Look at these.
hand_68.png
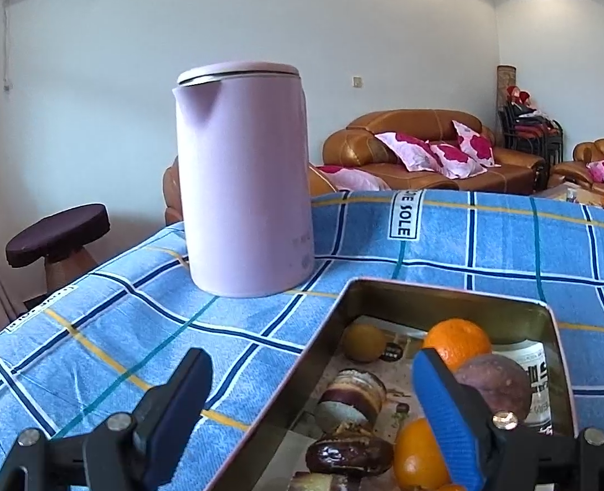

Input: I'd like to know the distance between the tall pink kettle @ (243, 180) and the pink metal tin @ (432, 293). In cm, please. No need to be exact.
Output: 18 centimeters.
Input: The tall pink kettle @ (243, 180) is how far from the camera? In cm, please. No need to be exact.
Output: 28 centimeters.
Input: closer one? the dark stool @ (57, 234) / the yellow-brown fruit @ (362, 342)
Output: The yellow-brown fruit.
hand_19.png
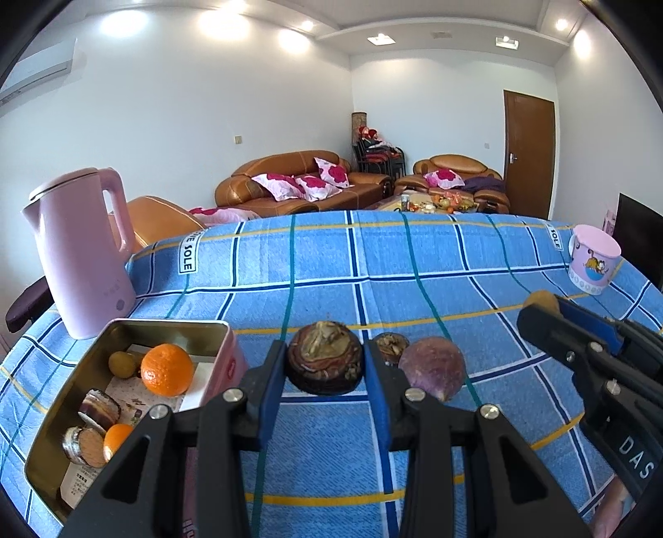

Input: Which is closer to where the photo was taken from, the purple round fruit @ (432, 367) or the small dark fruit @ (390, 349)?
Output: The purple round fruit.
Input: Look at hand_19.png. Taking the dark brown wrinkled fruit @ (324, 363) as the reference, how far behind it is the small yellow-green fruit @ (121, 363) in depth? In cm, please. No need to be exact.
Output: 7 centimeters.
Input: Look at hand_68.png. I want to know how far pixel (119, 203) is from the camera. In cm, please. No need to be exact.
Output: 183 centimeters.
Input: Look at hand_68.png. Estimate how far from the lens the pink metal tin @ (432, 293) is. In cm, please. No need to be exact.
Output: 22 centimeters.
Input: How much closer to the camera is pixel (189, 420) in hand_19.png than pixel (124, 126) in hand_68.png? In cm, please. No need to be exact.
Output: 165 centimeters.
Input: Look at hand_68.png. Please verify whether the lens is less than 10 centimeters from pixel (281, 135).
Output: No.
